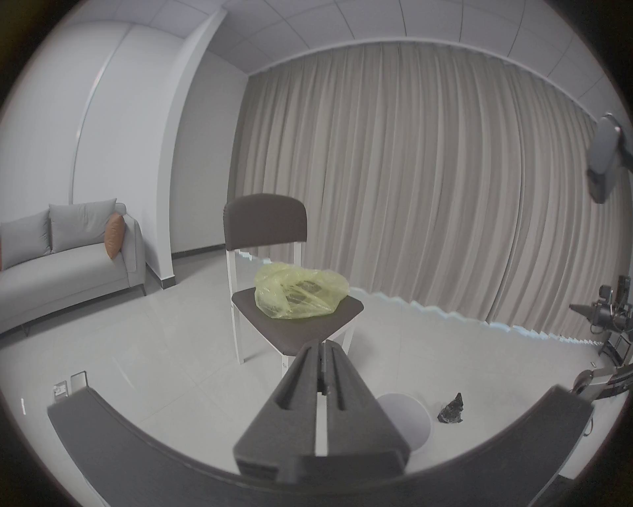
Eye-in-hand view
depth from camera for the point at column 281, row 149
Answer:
About 1.821 metres.
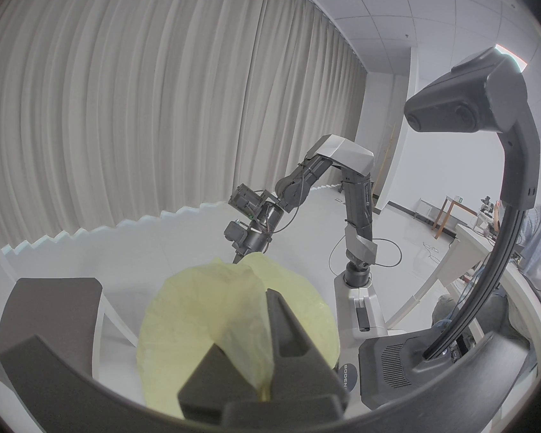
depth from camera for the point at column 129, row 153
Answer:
About 0.917 metres.
